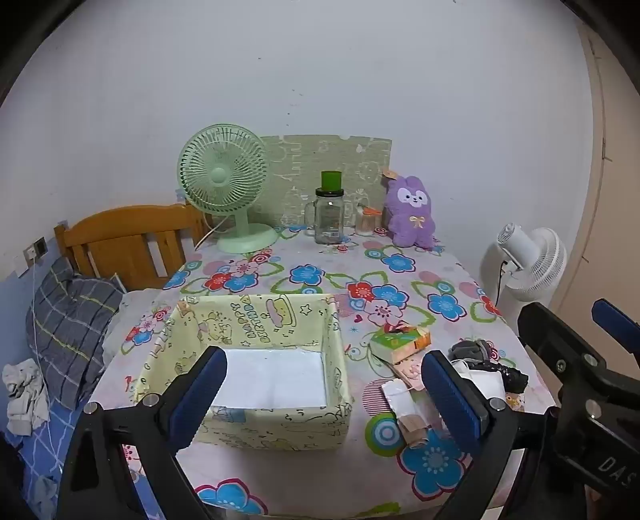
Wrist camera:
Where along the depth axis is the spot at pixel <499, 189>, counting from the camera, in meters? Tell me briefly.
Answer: The depth of the spot at pixel <499, 189> is 0.68m.
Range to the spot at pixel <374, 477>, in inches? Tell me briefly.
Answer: Along the camera's viewing axis, the spot at pixel <374, 477> is 7in out.
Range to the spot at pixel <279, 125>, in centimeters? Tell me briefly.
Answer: The spot at pixel <279, 125> appears at a camera distance of 60cm.
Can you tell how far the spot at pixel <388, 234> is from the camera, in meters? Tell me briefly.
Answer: The distance from the camera to the spot at pixel <388, 234> is 0.71m.
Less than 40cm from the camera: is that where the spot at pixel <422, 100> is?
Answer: no
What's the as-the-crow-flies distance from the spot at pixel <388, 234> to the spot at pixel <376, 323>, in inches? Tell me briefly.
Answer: The estimated distance from the spot at pixel <376, 323> to the spot at pixel <388, 234> is 16in.
